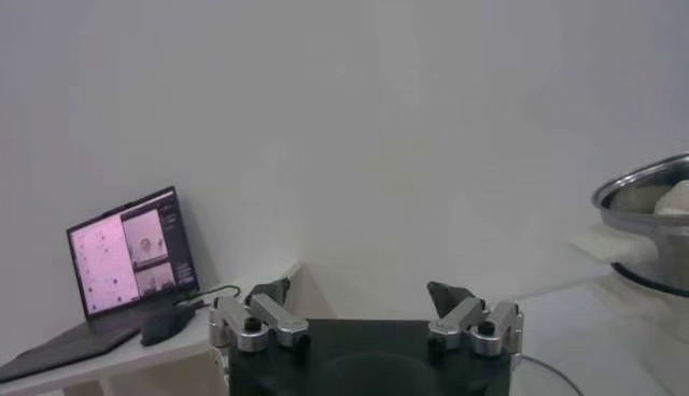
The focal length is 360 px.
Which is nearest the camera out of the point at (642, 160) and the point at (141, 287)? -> The point at (642, 160).
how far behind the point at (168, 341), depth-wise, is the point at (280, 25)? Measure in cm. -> Approximately 21.3 cm.
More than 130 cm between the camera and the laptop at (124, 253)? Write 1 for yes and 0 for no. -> 0
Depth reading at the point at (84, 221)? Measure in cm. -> Approximately 93.9 cm.
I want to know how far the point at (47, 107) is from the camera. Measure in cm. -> Approximately 92.0 cm.
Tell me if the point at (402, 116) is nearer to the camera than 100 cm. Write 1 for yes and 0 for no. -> 1
